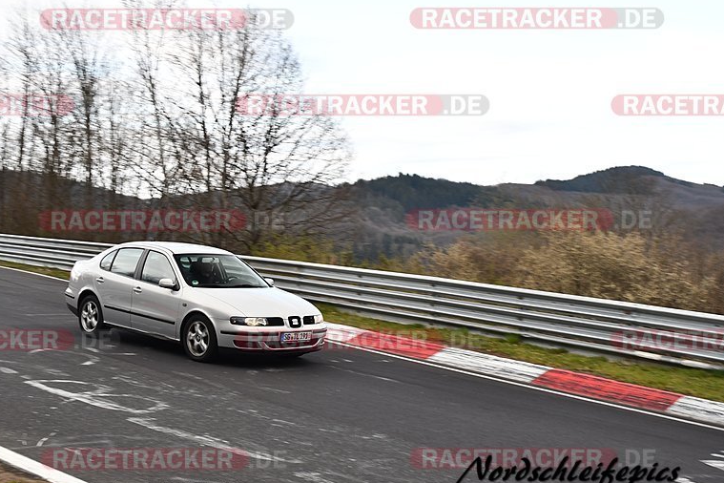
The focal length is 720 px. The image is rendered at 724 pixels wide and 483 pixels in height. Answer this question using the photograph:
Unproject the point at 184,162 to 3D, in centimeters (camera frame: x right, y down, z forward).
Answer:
(-512, -227, 2088)

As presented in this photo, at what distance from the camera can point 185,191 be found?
21093 mm

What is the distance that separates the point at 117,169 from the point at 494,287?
15575 millimetres

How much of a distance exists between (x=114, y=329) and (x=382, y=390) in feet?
16.3

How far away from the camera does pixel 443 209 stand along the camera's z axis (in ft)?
80.4

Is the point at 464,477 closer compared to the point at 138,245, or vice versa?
the point at 464,477

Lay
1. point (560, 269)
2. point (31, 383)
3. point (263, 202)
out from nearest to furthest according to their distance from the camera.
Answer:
point (31, 383) → point (560, 269) → point (263, 202)

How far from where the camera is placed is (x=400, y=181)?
32.5 m

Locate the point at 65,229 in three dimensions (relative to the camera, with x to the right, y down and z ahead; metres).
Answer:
(-11.19, -0.45, 27.25)

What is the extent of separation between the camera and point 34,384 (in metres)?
7.68

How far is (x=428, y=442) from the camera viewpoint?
662 centimetres

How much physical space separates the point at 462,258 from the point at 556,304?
402 inches

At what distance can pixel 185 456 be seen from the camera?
5715 millimetres

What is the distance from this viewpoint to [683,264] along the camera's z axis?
54.6 ft

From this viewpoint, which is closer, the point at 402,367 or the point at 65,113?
the point at 402,367

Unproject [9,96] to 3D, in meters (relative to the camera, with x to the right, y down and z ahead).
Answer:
(-16.54, -6.77, 33.84)

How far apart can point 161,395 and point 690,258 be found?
16.0 m

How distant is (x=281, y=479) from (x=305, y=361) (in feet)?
15.3

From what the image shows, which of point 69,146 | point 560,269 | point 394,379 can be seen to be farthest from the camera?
point 69,146

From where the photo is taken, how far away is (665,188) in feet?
133

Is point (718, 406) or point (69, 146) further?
point (69, 146)

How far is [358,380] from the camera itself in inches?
357

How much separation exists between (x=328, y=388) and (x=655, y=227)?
19.1 meters
